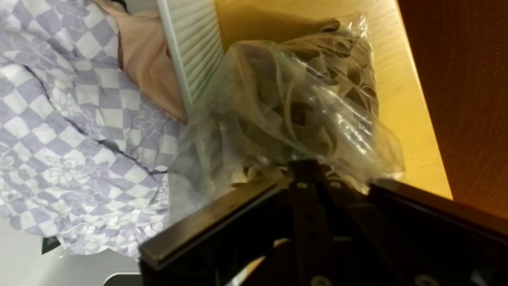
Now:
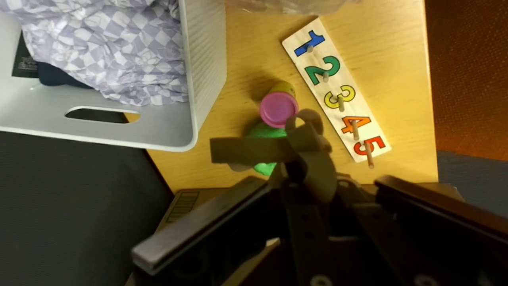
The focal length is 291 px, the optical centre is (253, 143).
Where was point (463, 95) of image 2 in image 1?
[477, 179]
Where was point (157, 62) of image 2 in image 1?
hidden
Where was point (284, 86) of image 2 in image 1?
hidden
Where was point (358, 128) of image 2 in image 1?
hidden
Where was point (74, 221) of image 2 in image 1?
out of view
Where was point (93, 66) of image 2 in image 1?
[122, 241]
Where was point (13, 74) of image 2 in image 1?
[43, 252]
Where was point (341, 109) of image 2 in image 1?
hidden
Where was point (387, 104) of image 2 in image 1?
hidden
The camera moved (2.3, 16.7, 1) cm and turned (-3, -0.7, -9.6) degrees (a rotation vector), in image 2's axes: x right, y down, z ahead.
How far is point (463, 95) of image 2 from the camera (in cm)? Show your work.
Match in image 1: (477, 179)
Lens distortion: small
With the camera's turn undone = (477, 179) rotated by (3, 0.7, 9.6) degrees = (473, 201)
Disparity in y = 201 - 95 = 106 px
Pixels from centre = 201 - 143 = 58 px
Depth = (focal length * move down - pixels from centre * move ahead) / disparity = (291 * 16.7 - 58 * 1) / 106 = (4859.7 - 58) / 106 = 4801.7 / 106 = 45.3 cm
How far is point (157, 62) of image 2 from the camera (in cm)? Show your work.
Match in image 1: hidden, so can't triangulate
Estimated depth ~ 35.1 cm
